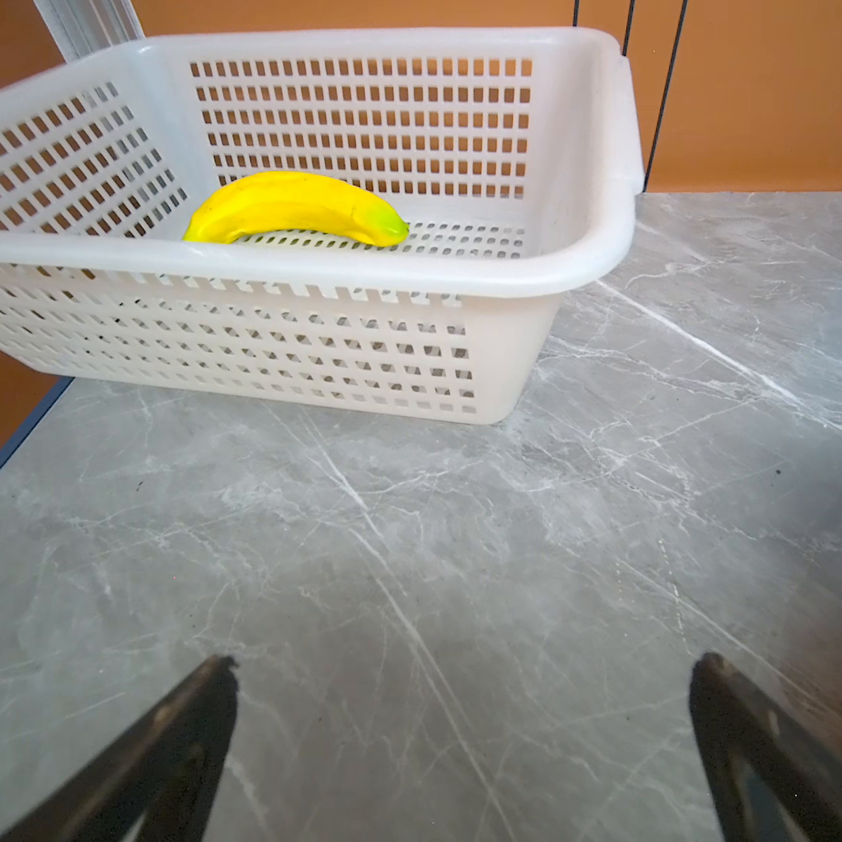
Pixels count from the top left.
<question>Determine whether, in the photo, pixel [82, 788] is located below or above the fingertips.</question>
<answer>below</answer>
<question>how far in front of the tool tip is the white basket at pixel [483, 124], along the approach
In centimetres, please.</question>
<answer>31 centimetres</answer>
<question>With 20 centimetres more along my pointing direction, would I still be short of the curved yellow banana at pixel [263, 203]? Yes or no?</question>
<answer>yes</answer>
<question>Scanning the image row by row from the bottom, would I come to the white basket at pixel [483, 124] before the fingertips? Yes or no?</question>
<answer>no</answer>
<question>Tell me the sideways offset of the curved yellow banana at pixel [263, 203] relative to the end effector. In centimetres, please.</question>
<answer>14 centimetres left</answer>
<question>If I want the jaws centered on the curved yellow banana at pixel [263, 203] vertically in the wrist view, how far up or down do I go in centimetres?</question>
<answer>6 centimetres up</answer>
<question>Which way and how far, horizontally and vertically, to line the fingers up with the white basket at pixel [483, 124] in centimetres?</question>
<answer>2 centimetres right and 11 centimetres up</answer>
